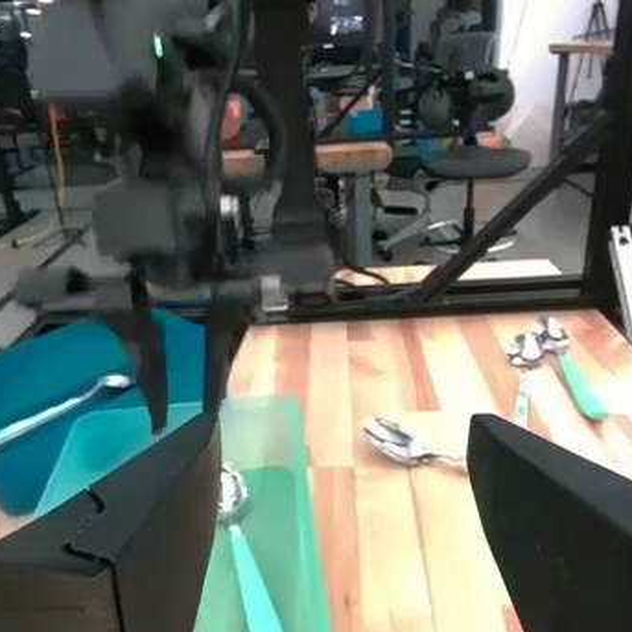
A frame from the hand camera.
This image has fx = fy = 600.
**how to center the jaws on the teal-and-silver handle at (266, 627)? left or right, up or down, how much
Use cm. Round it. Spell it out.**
Left by three centimetres, down by twenty-five centimetres

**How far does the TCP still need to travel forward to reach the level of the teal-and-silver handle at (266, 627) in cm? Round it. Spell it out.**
Twenty centimetres

